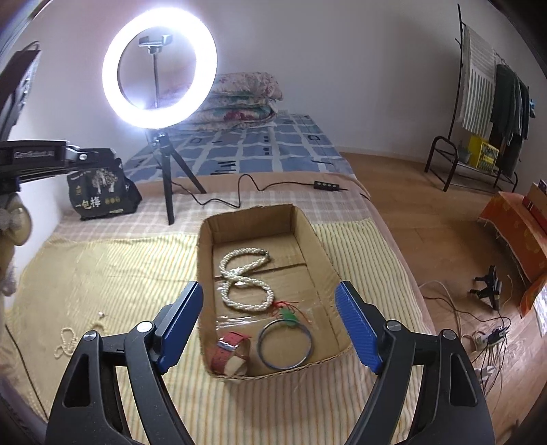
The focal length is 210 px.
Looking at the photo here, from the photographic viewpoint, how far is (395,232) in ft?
2.894

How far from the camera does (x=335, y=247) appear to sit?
0.373 meters

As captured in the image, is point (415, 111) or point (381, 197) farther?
point (415, 111)

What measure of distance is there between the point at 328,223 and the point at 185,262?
29.4 centimetres

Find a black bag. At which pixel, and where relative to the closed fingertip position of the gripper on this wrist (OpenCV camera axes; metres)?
[101, 193], offset (-0.455, -0.128, 0.302)

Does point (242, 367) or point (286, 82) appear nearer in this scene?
point (242, 367)

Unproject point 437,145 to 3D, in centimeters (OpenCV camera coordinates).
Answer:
(146.3, -71.7, 129.8)

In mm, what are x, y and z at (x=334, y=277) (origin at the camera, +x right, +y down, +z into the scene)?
(85, 64, 261)

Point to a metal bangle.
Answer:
(284, 346)

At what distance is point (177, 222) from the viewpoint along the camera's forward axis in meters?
0.445

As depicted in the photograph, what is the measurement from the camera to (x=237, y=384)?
205 mm

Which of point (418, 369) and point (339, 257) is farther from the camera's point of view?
point (339, 257)

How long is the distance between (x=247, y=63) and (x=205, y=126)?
2.060 feet

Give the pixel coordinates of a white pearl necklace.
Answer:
(244, 284)

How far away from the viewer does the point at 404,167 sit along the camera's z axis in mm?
1457

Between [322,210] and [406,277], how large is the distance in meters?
0.236

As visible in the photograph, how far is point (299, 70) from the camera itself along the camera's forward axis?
117.9 centimetres

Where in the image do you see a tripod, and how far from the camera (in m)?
[165,165], 0.413 m

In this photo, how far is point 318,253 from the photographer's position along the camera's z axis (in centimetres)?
30.3

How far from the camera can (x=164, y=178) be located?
42.2 cm

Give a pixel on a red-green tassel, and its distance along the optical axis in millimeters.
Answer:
(285, 312), 269 millimeters

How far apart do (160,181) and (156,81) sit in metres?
0.359

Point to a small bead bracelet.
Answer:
[67, 341]
